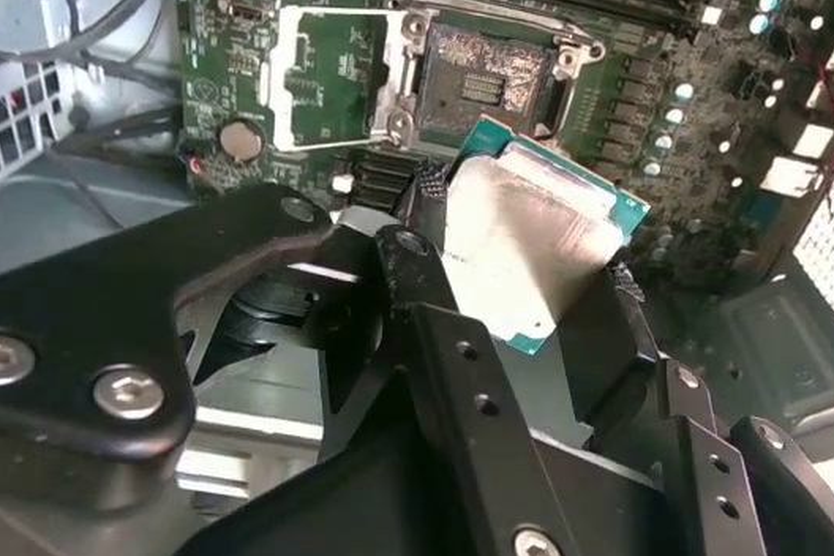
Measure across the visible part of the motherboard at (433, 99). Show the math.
Physical size ~ 29.5 cm
Endpoints: (185, 99), (796, 99)
Apparent size = 796 - 185 = 611 px
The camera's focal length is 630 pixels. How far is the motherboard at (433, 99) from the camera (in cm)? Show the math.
Distance from the camera = focal length * physical size / apparent size = 630 * 29.5 / 611 = 30.4 cm
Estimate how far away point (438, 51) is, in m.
0.286
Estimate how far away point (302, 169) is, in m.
0.327
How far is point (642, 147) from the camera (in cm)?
31.5
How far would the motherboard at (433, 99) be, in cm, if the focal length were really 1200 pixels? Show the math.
Distance from the camera = focal length * physical size / apparent size = 1200 * 29.5 / 611 = 57.9 cm
